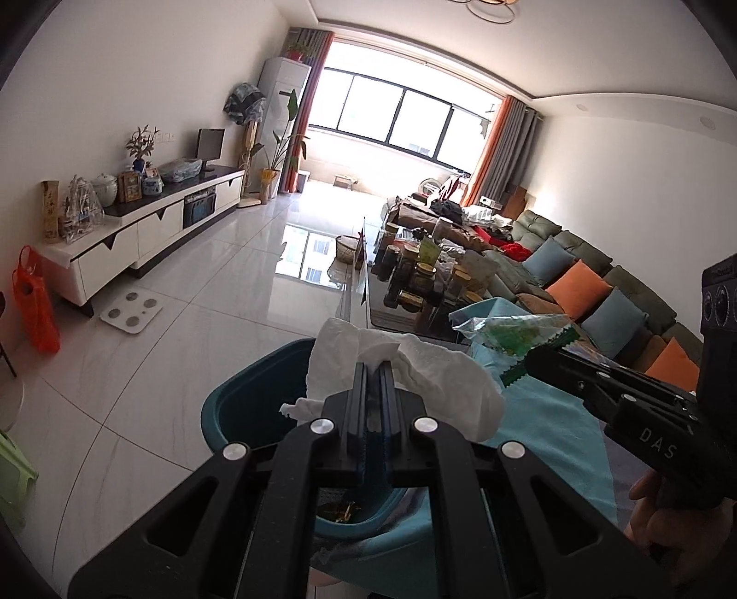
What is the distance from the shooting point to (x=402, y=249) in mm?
1252

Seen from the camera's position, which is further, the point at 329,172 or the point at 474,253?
the point at 329,172

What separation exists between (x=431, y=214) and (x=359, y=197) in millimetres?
2068

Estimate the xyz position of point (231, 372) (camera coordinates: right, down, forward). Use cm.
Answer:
(-56.8, 30.3, 102.4)

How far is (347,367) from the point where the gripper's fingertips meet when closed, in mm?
11

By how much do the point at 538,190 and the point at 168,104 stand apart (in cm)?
406.2

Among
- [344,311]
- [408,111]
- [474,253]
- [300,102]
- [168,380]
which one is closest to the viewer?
[168,380]

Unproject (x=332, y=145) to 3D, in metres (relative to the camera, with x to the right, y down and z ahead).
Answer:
(-0.665, -2.665, 4.412)

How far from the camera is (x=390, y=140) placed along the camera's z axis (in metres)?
4.437

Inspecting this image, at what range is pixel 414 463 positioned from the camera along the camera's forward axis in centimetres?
6.7

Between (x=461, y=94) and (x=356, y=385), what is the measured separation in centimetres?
508.8

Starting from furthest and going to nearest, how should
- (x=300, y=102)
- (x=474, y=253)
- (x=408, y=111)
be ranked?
(x=408, y=111)
(x=300, y=102)
(x=474, y=253)

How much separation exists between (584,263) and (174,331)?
274.1 centimetres

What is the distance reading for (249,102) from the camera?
2227mm

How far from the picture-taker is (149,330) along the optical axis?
3.286ft

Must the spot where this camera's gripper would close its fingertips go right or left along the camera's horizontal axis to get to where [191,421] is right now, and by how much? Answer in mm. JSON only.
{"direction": "left", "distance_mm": 620}

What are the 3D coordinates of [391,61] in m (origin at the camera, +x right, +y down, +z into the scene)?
(0.309, -3.535, 3.123)

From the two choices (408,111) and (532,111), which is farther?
(408,111)

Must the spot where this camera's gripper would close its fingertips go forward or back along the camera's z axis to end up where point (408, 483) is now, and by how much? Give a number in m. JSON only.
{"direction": "back", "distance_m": 0.065}

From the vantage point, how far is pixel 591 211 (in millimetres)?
2106

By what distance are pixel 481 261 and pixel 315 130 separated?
4384mm

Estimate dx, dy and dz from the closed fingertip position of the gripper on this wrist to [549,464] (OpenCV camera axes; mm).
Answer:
(174, 128, 67)

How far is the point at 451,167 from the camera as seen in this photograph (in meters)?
4.583

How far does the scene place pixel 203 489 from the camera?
0.050 metres

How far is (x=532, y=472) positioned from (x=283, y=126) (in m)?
3.595

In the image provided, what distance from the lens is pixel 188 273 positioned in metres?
1.479

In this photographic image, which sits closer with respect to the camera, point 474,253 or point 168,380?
point 168,380
